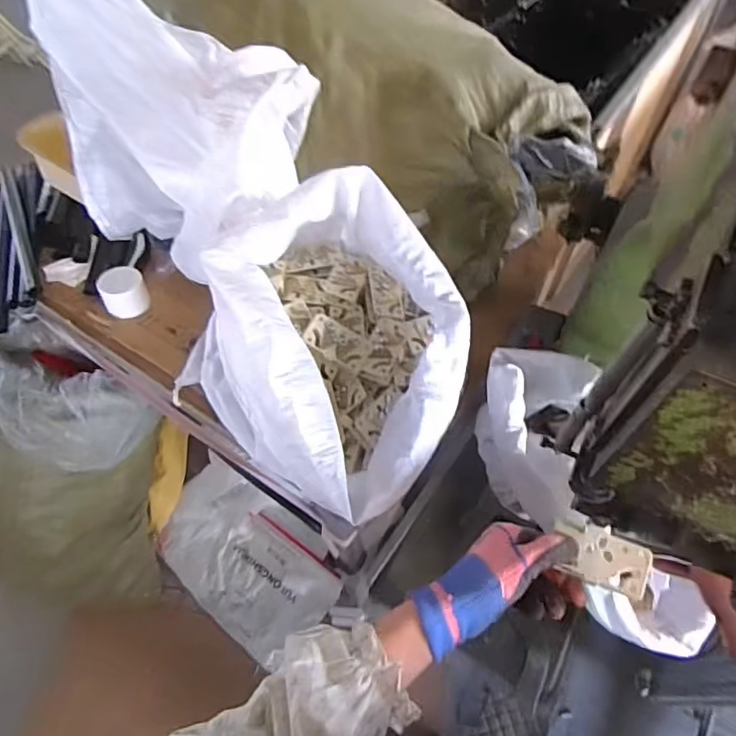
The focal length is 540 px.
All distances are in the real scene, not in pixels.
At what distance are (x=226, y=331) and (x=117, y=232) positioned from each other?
0.441 meters

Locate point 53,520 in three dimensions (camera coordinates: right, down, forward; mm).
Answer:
(-696, 338, 1202)

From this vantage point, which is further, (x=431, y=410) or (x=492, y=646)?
(x=492, y=646)

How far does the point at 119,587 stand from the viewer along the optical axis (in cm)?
131.4

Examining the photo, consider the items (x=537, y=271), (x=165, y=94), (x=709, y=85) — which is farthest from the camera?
(x=537, y=271)

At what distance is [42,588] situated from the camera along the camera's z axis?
1.428 m

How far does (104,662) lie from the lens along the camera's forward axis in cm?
148.8

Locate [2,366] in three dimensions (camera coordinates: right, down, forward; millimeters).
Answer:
(-713, -2, 1060)

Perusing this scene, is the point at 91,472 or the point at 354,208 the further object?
the point at 91,472

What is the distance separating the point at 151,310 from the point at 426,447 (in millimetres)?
525

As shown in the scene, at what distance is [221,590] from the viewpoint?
4.759 ft

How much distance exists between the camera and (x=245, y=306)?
523mm

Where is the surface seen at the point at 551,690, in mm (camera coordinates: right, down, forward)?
(427, 752, 1267)

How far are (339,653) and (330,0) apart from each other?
2.740ft

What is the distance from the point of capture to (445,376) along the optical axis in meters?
0.565

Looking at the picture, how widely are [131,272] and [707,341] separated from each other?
801 millimetres

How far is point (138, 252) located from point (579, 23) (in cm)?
138.2

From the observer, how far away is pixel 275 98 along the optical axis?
57.5 cm

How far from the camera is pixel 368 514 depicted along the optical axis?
50.5 cm

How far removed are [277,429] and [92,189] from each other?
22.01 inches

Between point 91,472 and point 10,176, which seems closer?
point 10,176

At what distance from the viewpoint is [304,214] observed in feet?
1.978

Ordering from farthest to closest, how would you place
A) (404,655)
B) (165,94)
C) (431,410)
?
(165,94) → (431,410) → (404,655)
